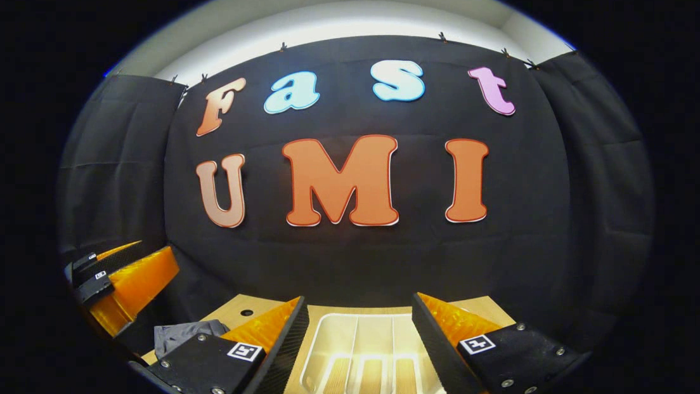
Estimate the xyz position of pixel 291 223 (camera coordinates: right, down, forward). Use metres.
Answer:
(-0.199, 0.097, 0.662)

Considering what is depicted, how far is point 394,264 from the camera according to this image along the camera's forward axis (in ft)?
2.101

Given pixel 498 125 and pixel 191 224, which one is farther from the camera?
pixel 191 224

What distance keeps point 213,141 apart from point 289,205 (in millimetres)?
486

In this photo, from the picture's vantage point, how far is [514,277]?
576 mm

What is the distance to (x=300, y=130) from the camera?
65.2cm

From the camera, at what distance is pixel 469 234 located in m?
0.601

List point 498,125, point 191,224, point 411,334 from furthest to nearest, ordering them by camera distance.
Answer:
1. point 191,224
2. point 498,125
3. point 411,334

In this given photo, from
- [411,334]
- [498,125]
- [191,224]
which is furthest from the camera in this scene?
[191,224]

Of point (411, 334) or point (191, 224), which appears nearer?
point (411, 334)

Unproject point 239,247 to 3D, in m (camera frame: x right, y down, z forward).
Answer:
(-0.445, 0.221, 0.704)

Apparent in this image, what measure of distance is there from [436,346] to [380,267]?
605mm

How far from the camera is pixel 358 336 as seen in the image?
0.373 m

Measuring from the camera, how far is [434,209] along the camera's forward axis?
2.008ft

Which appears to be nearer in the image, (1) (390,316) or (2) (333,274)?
(1) (390,316)

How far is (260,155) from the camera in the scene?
2.195ft

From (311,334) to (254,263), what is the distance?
1.247 feet

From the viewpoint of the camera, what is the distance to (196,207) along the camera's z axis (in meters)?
0.713

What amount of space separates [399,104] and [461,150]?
27.2 cm

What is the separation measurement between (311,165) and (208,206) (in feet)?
1.622

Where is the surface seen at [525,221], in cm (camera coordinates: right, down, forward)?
(68.7, 8.8, 57.0)

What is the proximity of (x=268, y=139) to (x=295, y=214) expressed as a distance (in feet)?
1.060

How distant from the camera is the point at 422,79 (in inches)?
24.00
